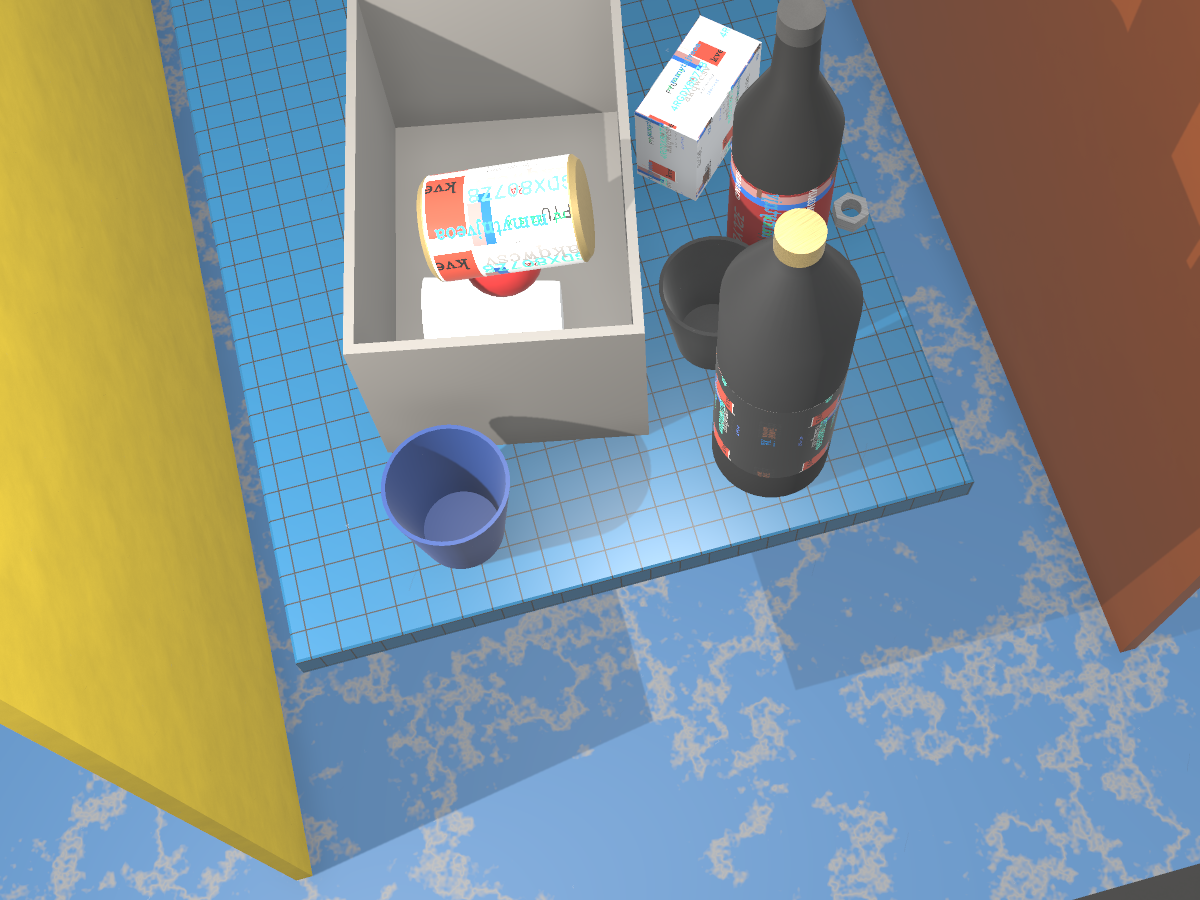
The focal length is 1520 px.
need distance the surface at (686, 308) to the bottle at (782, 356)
Approximately 275 mm.

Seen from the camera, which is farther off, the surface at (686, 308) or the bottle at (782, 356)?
The surface at (686, 308), I'd say.

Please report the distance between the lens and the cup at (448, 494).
1142 mm from the camera.

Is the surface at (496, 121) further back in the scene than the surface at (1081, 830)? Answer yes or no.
no

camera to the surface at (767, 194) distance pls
Looks like 1063 mm.

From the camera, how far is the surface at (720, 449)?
Close to 1110 mm.

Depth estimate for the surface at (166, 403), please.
Maybe 1698 mm.

